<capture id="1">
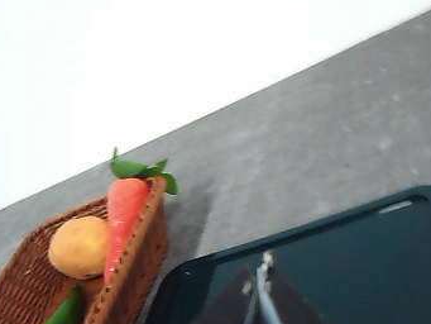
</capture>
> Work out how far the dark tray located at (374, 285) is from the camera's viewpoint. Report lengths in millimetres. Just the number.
373
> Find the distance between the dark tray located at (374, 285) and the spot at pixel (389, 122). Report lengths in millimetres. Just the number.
202
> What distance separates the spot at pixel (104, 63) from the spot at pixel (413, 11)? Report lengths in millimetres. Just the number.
408
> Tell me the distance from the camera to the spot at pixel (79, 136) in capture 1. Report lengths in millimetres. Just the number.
860
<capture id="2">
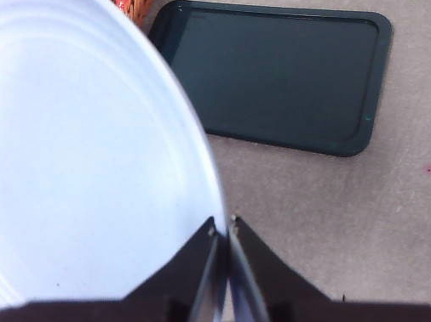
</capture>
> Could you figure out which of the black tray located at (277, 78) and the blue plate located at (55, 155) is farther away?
black tray
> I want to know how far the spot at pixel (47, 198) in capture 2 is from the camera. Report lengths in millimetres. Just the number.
186
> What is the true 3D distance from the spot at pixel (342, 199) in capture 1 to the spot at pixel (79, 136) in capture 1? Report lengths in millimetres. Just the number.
498
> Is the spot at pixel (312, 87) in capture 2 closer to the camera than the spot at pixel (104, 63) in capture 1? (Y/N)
Y
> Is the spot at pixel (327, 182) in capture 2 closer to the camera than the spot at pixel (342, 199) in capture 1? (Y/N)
Y
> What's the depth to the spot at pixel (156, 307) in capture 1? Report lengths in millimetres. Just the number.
500
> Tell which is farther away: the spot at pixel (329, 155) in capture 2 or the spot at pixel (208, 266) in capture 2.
spot at pixel (329, 155) in capture 2
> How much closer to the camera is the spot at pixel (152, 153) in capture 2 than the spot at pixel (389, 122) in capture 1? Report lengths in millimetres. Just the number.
370
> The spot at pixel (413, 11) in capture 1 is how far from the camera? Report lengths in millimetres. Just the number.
671
